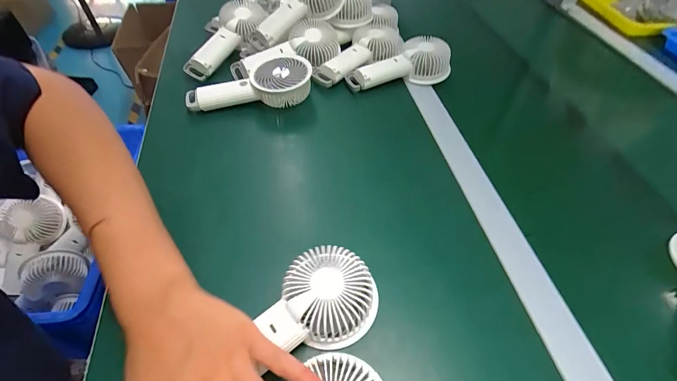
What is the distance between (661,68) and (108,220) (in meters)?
1.15

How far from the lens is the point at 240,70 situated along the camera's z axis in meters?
0.49

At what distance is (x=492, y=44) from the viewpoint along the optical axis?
89.0cm

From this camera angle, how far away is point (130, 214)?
0.896 feet

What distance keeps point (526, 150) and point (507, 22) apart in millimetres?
454

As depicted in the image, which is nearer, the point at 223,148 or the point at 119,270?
the point at 119,270

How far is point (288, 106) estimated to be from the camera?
49.0cm

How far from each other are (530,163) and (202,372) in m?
1.22

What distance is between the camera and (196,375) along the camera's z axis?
0.23 metres

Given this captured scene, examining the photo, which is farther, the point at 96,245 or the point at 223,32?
the point at 223,32

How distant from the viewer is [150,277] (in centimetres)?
25.6

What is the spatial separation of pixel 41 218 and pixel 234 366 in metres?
0.54

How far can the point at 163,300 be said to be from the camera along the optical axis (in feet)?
0.83

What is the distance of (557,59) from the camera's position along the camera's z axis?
921 mm

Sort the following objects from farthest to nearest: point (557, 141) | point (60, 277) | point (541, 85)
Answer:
point (557, 141)
point (541, 85)
point (60, 277)

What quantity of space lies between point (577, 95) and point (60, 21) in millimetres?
2308

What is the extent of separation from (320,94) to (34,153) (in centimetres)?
34.0

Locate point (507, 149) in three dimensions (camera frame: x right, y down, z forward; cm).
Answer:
(57.2, -13.9, 114.0)

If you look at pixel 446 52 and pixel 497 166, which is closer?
pixel 446 52

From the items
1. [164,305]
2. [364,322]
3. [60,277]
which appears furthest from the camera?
[60,277]

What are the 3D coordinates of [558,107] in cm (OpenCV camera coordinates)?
(67.4, -25.4, 103.1)

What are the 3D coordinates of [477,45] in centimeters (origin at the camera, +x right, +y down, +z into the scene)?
(36.4, -38.1, 88.2)

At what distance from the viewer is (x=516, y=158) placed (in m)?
1.15
